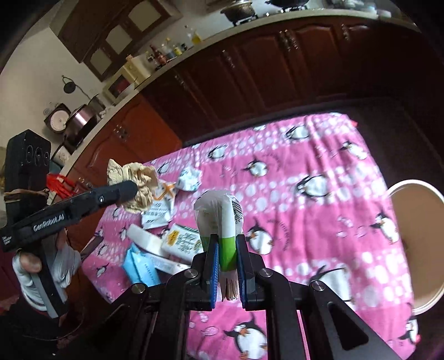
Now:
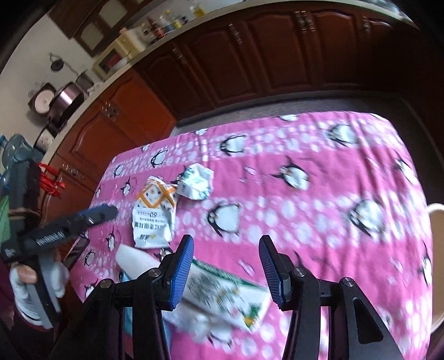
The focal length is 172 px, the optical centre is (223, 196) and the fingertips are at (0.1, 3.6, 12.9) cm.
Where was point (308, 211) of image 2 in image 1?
[265, 189]
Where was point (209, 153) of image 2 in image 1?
[200, 160]
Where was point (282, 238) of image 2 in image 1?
[246, 209]
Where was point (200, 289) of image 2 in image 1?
[184, 243]
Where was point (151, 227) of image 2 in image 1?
[156, 214]
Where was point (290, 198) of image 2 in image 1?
[253, 182]
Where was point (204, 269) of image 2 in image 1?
[189, 230]
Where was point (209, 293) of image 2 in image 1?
[189, 244]
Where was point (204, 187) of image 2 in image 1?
[195, 182]
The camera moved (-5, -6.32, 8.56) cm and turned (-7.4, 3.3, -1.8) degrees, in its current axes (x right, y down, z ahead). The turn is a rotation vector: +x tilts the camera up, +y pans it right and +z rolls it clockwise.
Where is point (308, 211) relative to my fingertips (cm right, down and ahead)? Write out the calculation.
Match in image 1: (265, 189)
Lens distortion: too large to triangulate
Estimated depth ≈ 19.0 cm
Right of the camera ≈ 10.4 cm
Down from the camera ≈ 1.8 cm
From the fingertips = (right, down, depth) − fingertips = (10.4, 1.8, 19.0) − (0.1, 3.6, 12.9) = (10.3, -1.8, 6.1) cm
Is that point where the fingertips would close? no
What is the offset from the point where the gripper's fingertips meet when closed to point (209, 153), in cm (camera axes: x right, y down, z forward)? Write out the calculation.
Match in image 1: (200, 160)
Lens distortion: small
Without the rotation = (200, 160) rotated by (7.4, -3.3, 1.8) degrees = (190, 135)
Shift in x = 190 − 209 = -19 px
Pixels from centre = 190 − 223 = -33 px
Depth = (focal length × move right − pixels from centre × move ahead) ÷ shift = (172 × (-5) − (-33) × 8.56) ÷ (-19) = (-860 − (-282.48)) ÷ (-19) = -577.52 ÷ (-19) = 30.4 cm
Right of the camera ≈ -2.5 cm
Down from the camera ≈ -7.9 cm
From the fingertips = (right, down, depth) − fingertips = (-2.5, -7.9, 30.4) − (0.1, 3.6, 12.9) = (-2.6, -11.5, 17.5) cm
Is that point where the fingertips would close? no
